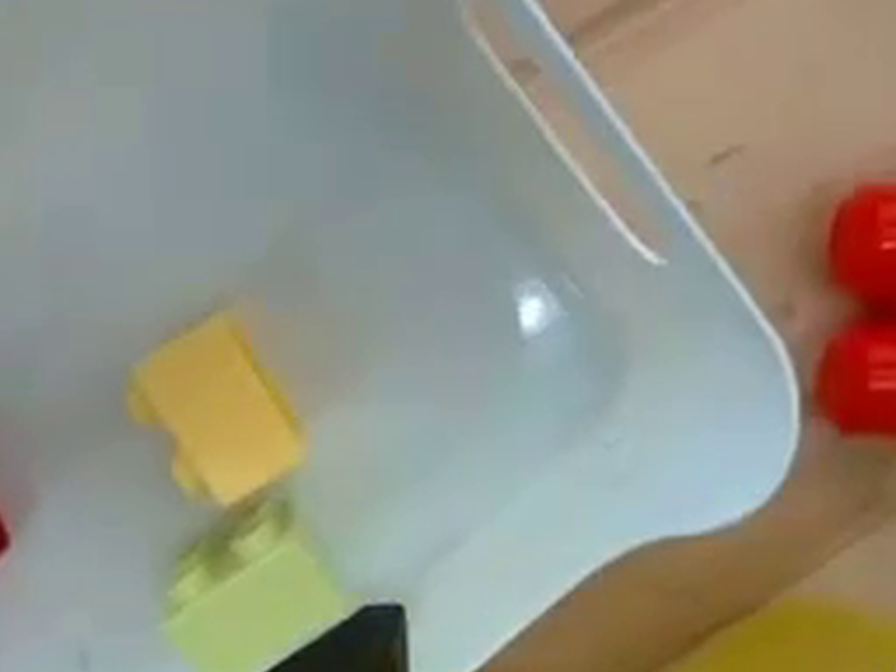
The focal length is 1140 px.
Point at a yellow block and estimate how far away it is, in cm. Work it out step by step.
Position in the image: (201, 390)
Endpoints: (169, 345), (262, 489)
Size in pixels = sqrt((262 - 169)**2 + (489 - 345)**2) = 171 px
True size ~ 3.2 cm
Distance from the camera = focal length * true size / size in pixels = 1140 * 3.2 / 171 = 21.3 cm
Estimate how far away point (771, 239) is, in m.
0.272
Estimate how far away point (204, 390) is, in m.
0.215
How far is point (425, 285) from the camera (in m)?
0.254
